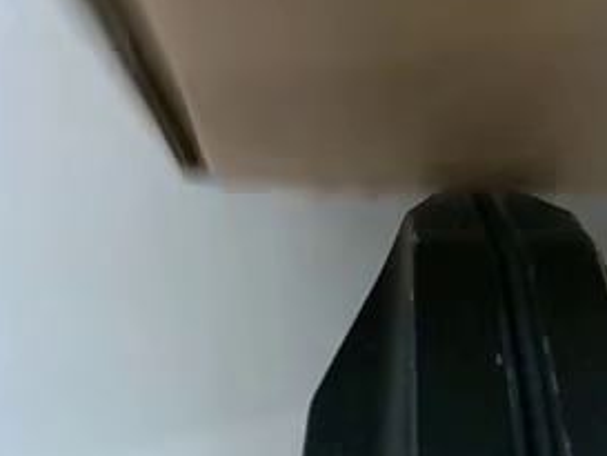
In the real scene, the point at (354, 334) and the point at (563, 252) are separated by two centimetres, point to point.
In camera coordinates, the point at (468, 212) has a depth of seven centimetres.
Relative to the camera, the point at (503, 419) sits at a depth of six centimetres.
